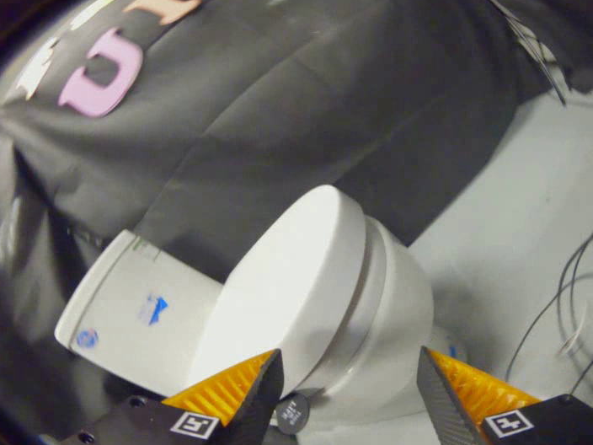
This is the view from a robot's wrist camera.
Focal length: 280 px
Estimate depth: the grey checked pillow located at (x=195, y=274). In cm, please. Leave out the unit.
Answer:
not visible
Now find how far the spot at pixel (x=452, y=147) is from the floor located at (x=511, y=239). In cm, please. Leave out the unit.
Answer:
34.8
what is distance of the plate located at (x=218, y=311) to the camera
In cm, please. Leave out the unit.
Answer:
no plate in this image
